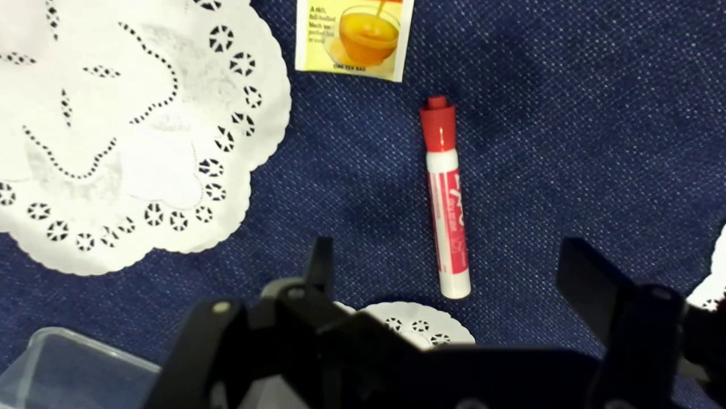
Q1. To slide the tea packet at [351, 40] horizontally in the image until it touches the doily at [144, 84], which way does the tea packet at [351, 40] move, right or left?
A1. left

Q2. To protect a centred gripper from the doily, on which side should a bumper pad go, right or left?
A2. left

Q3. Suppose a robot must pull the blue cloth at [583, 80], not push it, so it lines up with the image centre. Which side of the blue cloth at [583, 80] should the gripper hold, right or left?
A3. left

